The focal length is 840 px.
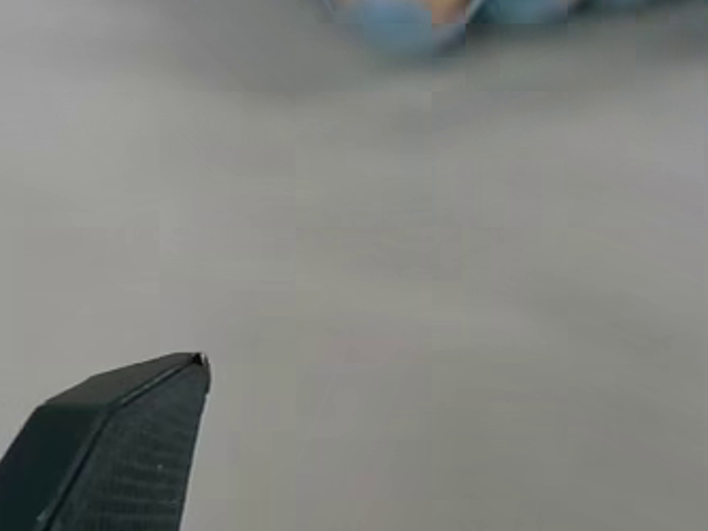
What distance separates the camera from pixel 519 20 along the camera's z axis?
26.1 cm

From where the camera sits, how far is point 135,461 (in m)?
0.08

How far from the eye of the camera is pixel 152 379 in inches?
3.42

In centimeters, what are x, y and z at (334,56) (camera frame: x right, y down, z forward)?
(-0.6, -6.2, 25.4)

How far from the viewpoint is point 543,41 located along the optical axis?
27.3cm

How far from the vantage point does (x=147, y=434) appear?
8.2cm

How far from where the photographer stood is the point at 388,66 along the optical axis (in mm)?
251

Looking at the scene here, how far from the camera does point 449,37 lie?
0.24 meters

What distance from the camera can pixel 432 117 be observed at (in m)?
0.24

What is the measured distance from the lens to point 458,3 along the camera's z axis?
9.59 inches
